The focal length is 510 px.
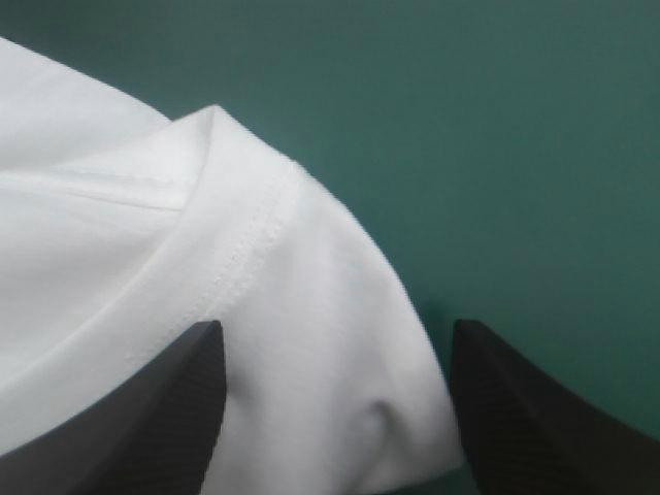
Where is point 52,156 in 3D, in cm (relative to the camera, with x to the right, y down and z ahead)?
(-7.5, -1.8, 14.0)

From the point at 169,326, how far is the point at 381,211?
0.064 metres

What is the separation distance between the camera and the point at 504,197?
146 mm

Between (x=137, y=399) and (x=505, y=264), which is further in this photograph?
(x=505, y=264)

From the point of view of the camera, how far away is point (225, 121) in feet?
0.471

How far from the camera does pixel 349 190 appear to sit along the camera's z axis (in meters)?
0.146

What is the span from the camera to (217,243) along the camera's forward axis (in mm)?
130

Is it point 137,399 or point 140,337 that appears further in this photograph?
point 140,337

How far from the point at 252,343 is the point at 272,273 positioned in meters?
0.018

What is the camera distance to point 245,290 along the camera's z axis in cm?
12.9

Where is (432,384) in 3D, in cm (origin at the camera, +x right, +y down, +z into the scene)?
(2.5, 3.9, 12.3)

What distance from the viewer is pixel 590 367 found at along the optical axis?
143 mm

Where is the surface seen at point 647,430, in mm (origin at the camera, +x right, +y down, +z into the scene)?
(88, 57, 141)

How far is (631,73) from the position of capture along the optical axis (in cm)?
14.9

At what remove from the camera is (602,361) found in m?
0.143

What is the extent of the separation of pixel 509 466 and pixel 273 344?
0.062m

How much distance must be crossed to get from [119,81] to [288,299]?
0.263ft

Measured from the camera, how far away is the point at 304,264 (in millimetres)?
132

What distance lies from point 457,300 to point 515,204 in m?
0.032
